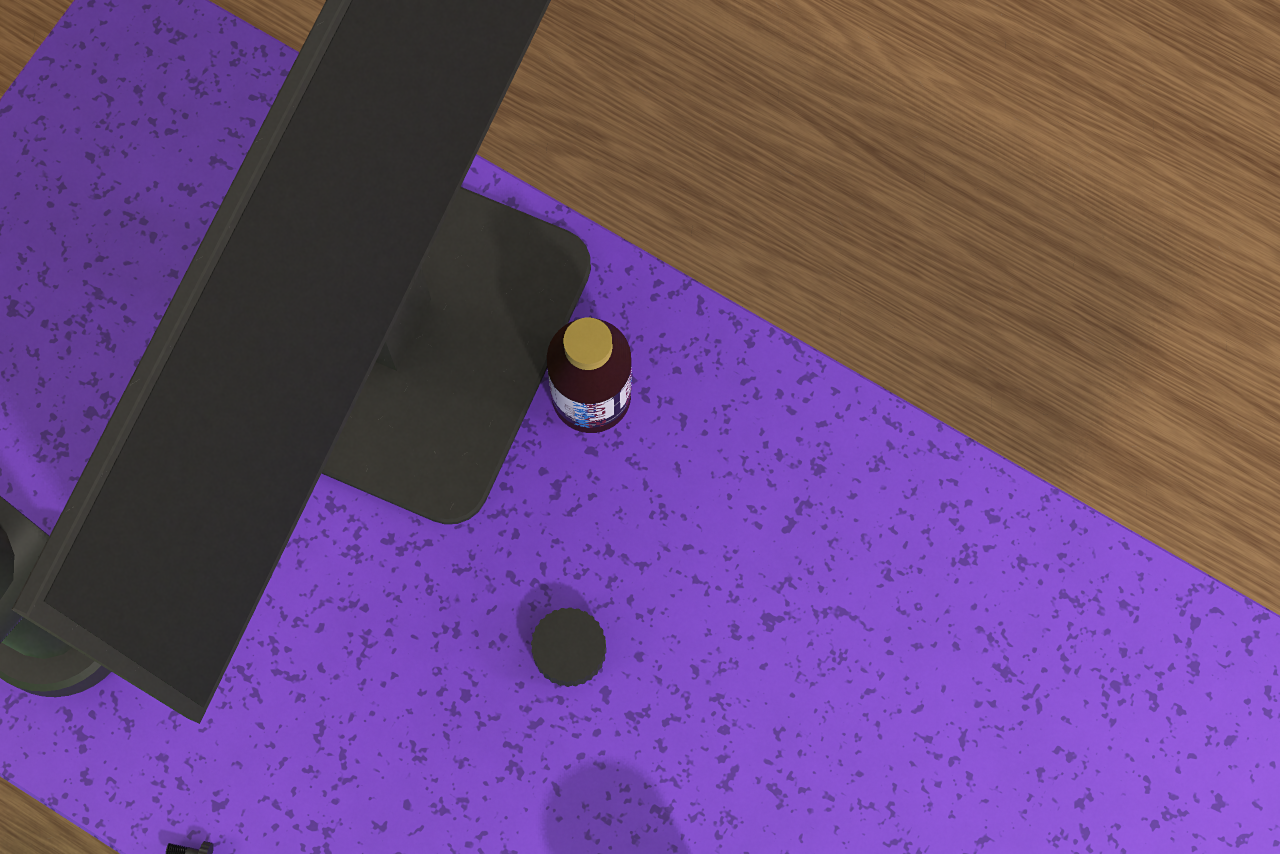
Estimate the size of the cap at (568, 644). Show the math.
True span ≈ 5.0 cm
Edges: (568, 608), (568, 686)
Span in pixels = 686 - 608 = 78 px
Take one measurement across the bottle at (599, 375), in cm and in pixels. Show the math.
True span ≈ 5.2 cm
Edges: (548, 375), (630, 375)
Span in pixels = 630 - 548 = 82 px
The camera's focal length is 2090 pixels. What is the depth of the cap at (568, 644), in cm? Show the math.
Depth = focal length · true span / span in pixels = 2090 · 5.0 / 78 = 134.0 cm
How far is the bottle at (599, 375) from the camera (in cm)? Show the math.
Depth = focal length · true span / span in pixels = 2090 · 5.2 / 82 = 132.5 cm
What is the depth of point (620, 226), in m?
2.381
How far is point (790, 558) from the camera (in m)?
1.374
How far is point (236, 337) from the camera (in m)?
0.997
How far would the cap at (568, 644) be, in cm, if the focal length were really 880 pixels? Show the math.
Depth = focal length · true span / span in pixels = 880 · 5.0 / 78 = 56.4 cm
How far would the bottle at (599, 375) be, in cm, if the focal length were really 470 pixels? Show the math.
Depth = focal length · true span / span in pixels = 470 · 5.2 / 82 = 29.8 cm
